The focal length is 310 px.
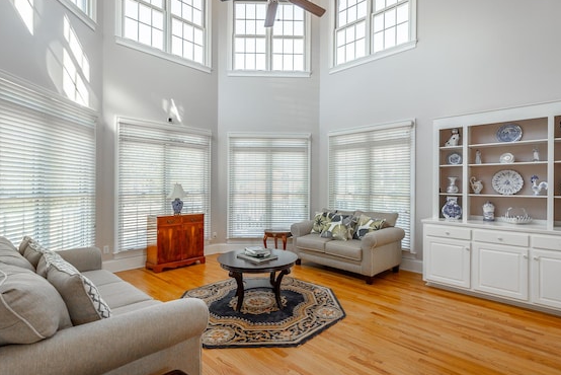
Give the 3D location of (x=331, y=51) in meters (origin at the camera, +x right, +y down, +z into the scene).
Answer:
(0.95, -2.51, 5.72)

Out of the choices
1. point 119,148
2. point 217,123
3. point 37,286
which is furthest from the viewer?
point 217,123

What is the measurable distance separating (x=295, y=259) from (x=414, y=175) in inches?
95.6

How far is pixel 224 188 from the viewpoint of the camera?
230 inches

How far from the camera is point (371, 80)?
16.9 feet

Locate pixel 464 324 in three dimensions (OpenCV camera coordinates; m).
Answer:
(1.73, 1.29, 2.89)

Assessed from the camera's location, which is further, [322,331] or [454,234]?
[454,234]

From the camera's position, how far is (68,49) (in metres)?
3.78

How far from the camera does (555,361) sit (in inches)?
89.7

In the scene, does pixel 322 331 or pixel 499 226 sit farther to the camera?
pixel 499 226

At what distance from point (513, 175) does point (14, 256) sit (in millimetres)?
4861

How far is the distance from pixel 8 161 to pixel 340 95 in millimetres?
4652

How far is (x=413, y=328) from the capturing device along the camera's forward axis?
282cm

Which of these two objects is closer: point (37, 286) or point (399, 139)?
point (37, 286)

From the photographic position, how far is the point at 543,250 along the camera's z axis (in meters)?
3.09

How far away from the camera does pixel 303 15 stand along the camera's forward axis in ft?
19.5

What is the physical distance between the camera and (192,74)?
218 inches

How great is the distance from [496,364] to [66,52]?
5237mm

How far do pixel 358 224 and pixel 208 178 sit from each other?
9.23 feet

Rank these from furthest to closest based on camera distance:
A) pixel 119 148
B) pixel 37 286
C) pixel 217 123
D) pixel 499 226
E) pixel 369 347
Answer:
pixel 217 123, pixel 119 148, pixel 499 226, pixel 369 347, pixel 37 286

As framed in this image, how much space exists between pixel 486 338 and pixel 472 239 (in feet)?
4.10

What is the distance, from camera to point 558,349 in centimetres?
245

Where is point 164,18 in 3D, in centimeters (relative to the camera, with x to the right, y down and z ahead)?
(-194, -283, 528)
